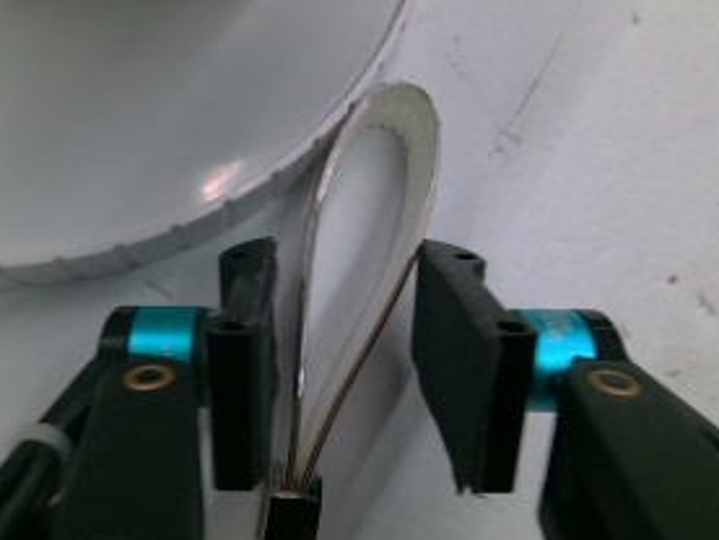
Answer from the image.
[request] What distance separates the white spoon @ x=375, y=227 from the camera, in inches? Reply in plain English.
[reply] Depth: 5 inches.
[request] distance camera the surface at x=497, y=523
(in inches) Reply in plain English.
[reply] The surface at x=497, y=523 sits about 5 inches away.
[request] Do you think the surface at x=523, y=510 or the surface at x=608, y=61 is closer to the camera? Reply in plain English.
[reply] The surface at x=523, y=510, by the look of it.
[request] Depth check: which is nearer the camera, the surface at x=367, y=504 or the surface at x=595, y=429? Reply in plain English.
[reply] The surface at x=595, y=429 sits closer.
